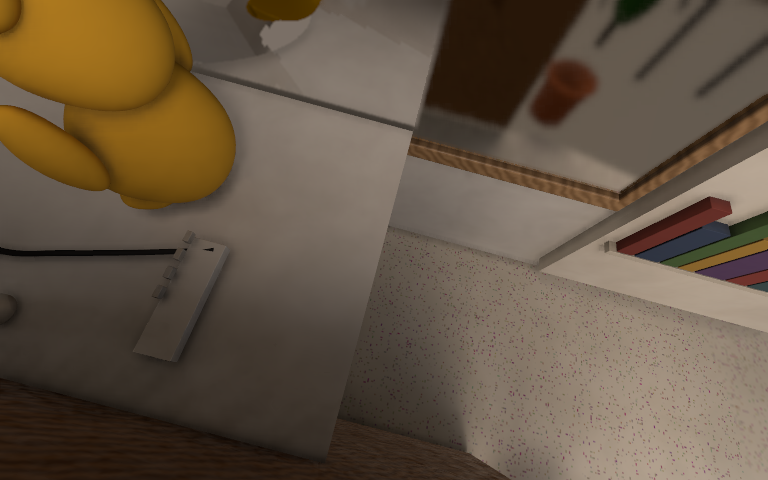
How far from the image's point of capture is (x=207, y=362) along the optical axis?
778 millimetres

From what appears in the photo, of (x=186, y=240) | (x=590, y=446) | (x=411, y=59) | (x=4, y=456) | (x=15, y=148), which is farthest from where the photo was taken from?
(x=590, y=446)

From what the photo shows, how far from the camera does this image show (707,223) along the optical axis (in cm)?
107.8

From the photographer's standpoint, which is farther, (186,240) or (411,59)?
(411,59)

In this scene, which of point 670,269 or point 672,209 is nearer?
point 672,209

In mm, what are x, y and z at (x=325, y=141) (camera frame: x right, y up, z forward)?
(-195, 328, 1068)

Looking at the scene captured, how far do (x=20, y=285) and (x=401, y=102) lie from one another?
1140mm

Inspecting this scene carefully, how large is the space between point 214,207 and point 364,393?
113.4cm

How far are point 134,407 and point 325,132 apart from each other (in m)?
0.90

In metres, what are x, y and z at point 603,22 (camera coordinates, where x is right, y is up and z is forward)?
(0.488, 0.484, 0.714)

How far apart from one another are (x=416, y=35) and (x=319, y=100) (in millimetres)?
424

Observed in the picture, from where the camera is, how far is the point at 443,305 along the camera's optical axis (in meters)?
1.79

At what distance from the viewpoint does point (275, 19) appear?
35.12 inches

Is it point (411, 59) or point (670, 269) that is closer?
point (411, 59)

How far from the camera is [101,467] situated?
0.43 metres

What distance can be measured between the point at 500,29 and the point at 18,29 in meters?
0.88

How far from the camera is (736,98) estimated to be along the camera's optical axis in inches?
31.10

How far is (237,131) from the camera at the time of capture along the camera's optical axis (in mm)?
1045

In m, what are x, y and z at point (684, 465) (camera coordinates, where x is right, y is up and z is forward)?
(1.504, -1.129, 1.607)

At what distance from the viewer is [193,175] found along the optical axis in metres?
0.77

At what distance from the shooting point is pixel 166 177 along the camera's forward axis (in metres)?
0.72

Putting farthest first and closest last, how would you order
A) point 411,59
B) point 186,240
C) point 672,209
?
point 672,209 → point 411,59 → point 186,240

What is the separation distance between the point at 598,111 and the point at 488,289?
3.765 ft
